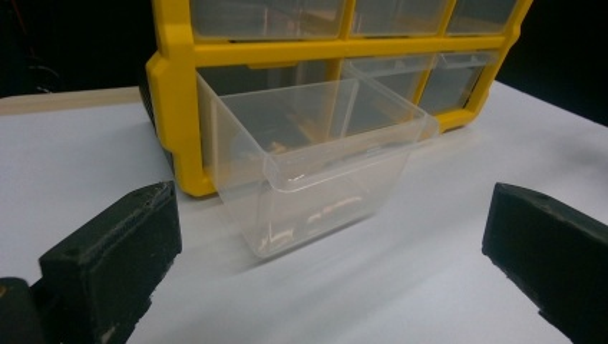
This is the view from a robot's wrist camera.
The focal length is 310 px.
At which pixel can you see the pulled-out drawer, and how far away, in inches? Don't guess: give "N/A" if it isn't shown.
x=316, y=156, 6 inches
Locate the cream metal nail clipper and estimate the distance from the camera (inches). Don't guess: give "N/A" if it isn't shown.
N/A
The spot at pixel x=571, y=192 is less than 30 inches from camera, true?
yes
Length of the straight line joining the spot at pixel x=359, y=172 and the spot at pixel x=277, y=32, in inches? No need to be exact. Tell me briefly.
Around 4 inches, point to point.
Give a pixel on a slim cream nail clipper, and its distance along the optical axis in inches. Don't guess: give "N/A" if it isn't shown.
N/A
